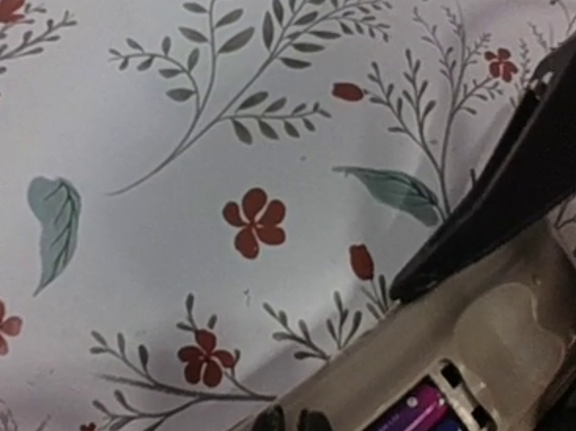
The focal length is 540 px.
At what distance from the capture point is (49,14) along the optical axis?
0.13 m

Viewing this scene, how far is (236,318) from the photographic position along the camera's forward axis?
0.13 m

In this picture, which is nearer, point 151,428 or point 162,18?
point 151,428

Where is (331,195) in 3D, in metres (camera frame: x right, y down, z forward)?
(0.011, -0.005, 0.140)

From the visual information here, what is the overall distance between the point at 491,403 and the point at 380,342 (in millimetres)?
31

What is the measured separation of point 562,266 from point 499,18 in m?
0.10

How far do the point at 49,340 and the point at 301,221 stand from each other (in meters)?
0.07

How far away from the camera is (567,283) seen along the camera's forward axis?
132 millimetres

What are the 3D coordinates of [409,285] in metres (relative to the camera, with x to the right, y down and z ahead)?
(0.028, 0.016, 0.122)

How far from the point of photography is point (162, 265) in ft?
0.41

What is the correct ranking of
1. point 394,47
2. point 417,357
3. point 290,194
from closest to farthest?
1. point 417,357
2. point 290,194
3. point 394,47

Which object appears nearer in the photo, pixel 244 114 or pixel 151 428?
pixel 151 428

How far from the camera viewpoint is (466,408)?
0.367 ft

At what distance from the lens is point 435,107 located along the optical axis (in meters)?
0.16

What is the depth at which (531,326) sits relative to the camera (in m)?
0.12

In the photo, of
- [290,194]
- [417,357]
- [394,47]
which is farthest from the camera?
[394,47]

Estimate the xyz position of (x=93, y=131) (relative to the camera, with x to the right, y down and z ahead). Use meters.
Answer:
(-0.049, -0.021, 0.128)

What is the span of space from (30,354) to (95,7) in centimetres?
9.5

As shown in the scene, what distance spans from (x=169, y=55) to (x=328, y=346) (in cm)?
8.7

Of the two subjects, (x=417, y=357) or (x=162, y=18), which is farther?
(x=162, y=18)

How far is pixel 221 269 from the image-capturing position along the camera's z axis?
0.419 feet

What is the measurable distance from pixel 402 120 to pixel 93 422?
11.6cm

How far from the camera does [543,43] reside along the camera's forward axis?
0.593 feet
